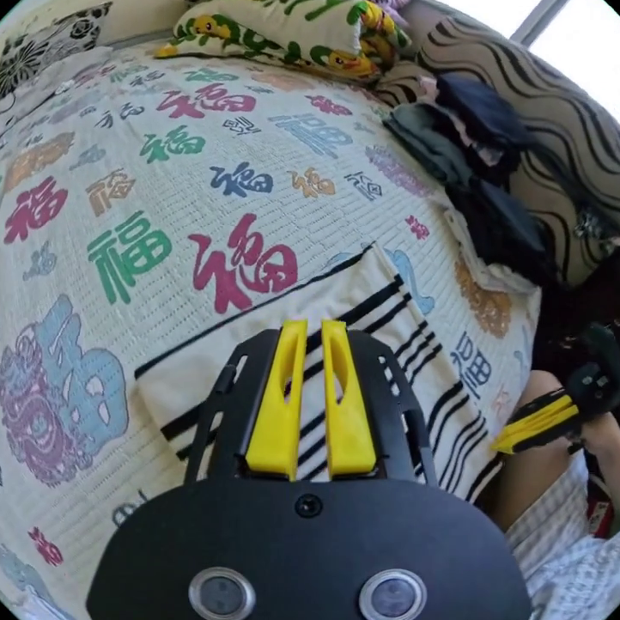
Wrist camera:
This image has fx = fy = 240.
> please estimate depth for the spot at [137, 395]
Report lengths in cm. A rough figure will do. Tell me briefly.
About 18cm from the camera.
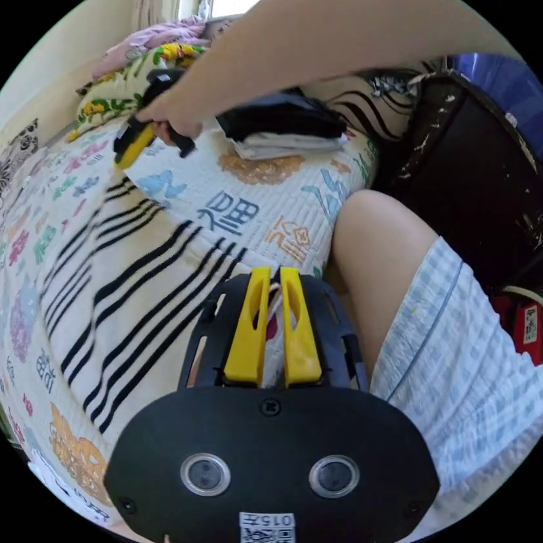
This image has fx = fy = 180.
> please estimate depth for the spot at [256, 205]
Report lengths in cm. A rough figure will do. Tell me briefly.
About 28cm from the camera.
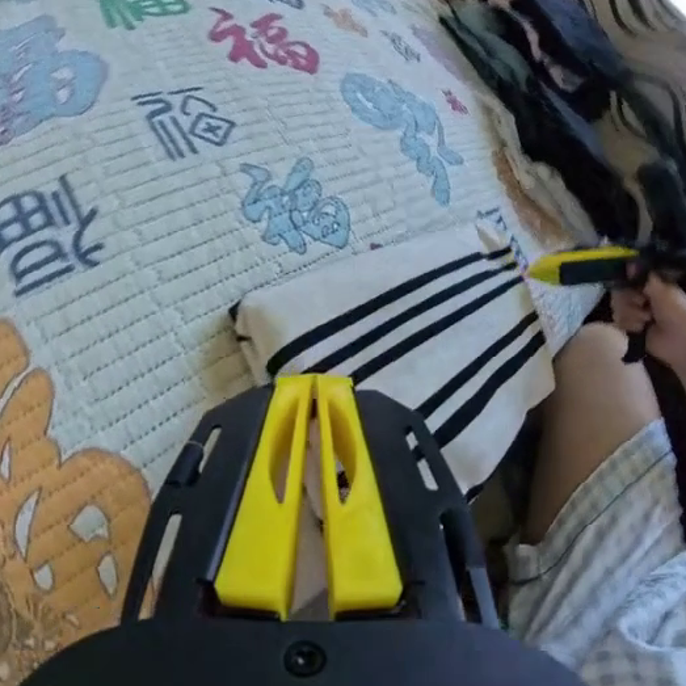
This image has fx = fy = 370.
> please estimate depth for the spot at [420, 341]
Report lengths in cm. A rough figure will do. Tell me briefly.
About 23cm from the camera.
